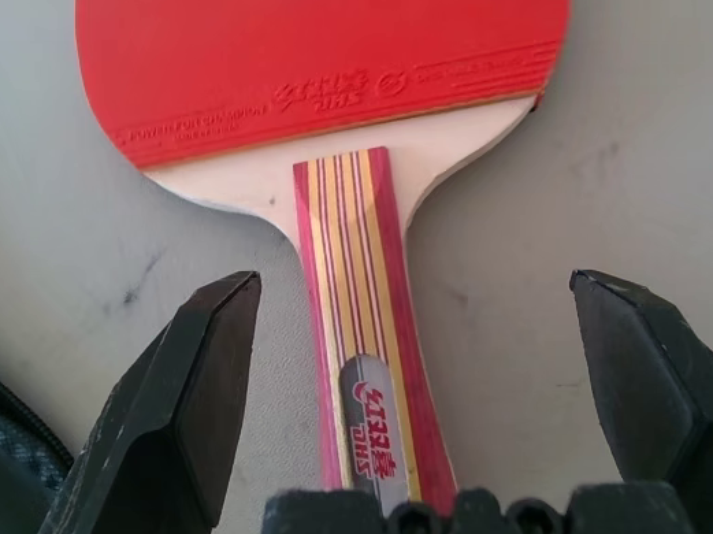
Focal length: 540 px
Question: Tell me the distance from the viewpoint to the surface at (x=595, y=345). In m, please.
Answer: ~0.107 m.

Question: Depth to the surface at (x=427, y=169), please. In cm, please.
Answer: ~14.0 cm.

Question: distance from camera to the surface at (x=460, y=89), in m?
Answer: ~0.142 m.

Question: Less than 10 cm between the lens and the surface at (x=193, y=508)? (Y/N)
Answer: Y.

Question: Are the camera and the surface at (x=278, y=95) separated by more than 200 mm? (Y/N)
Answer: N.

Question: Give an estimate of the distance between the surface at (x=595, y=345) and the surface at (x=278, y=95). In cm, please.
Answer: ~10.4 cm.

